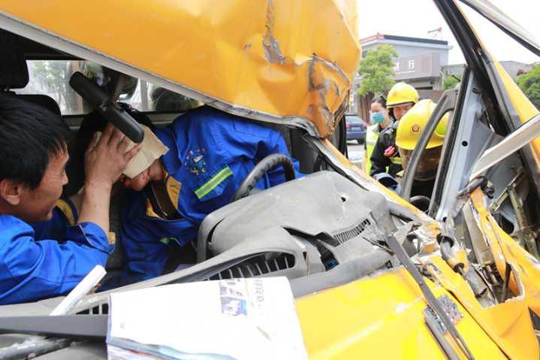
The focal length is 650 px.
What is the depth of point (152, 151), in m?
1.93
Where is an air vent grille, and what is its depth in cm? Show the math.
Pixel: (257, 267)
Opposite edges: (207, 279), (294, 259)
Span in pixels = sqrt((294 - 207)**2 + (279 - 259)**2) = 89 px
Physical span ~ 22.6 cm
Distance = focal length * physical span / span in pixels = 650 * 22.6 / 89 = 165.1 cm
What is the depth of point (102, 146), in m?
1.84
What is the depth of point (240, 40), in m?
1.85
